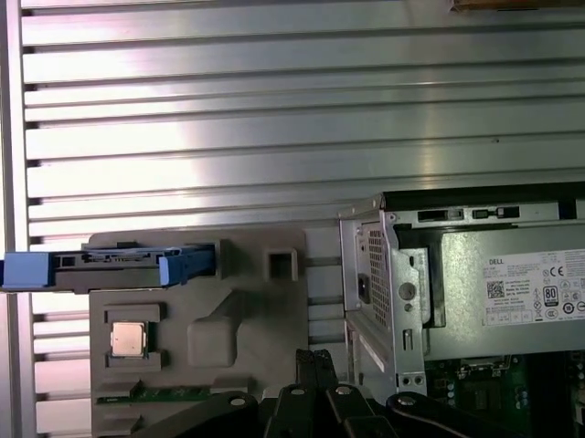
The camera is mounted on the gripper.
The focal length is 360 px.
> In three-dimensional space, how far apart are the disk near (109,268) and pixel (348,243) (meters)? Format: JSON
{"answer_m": 0.222}
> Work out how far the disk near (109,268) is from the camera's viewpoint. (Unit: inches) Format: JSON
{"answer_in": 8.5}
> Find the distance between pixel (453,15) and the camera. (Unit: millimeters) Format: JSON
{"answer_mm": 383}
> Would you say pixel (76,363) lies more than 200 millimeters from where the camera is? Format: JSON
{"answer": true}
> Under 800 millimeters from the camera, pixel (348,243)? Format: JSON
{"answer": true}
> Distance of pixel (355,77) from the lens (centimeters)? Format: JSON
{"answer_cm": 38.0}
